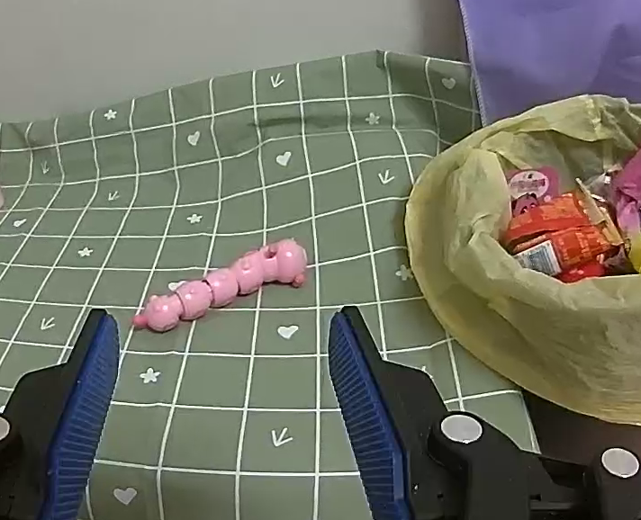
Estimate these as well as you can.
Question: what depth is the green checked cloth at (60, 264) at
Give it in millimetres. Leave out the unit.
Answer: 465

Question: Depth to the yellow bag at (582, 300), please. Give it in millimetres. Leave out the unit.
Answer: 265

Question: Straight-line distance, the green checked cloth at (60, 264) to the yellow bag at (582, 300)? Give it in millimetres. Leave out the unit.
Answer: 421

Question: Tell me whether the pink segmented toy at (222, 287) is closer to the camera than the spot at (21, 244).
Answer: yes

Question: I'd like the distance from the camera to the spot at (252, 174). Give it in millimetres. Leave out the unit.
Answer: 530

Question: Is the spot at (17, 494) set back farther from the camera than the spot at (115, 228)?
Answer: no

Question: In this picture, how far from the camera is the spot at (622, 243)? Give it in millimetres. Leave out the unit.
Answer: 320

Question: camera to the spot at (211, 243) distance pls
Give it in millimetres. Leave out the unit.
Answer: 490

